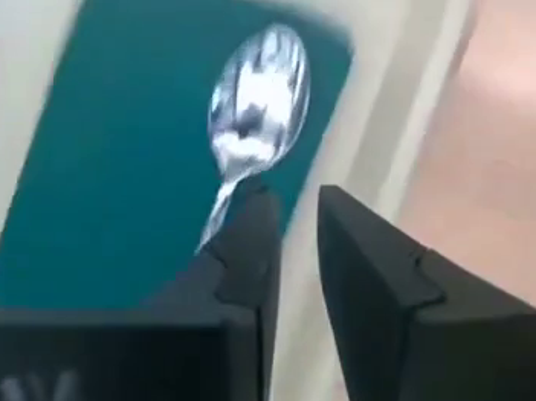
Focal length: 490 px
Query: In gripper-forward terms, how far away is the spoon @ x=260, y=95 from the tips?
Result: approx. 11 centimeters
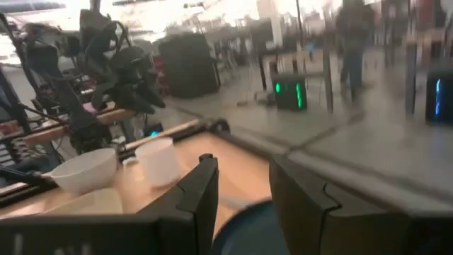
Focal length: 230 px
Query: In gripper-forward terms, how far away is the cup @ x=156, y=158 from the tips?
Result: approx. 35 centimeters
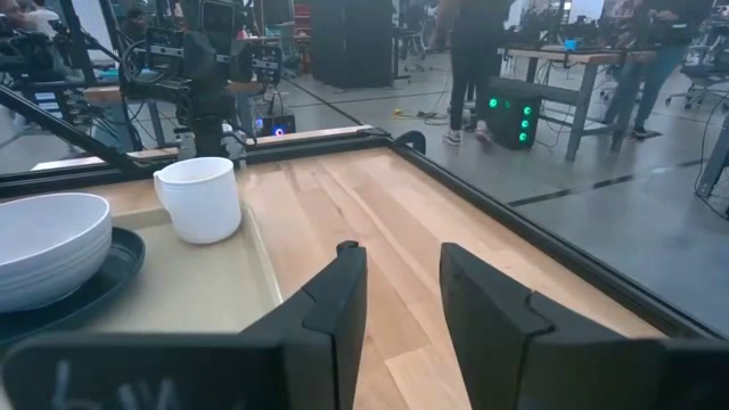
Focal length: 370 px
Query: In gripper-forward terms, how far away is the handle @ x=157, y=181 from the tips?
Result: approx. 33 centimeters
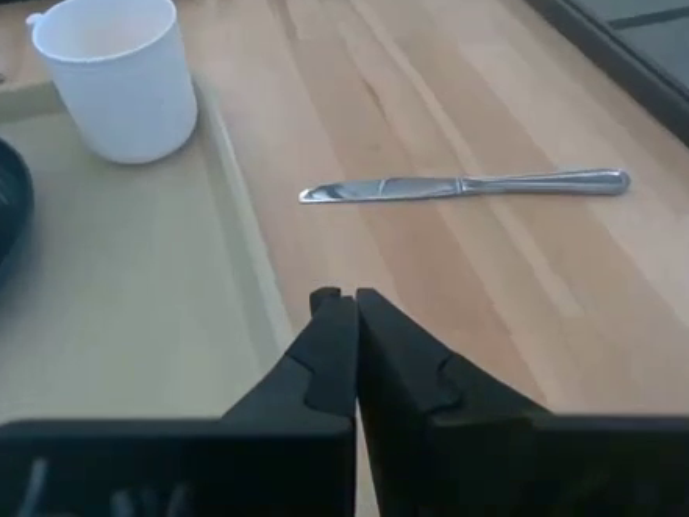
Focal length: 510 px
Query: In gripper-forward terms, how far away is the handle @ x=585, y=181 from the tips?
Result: approx. 23 centimeters
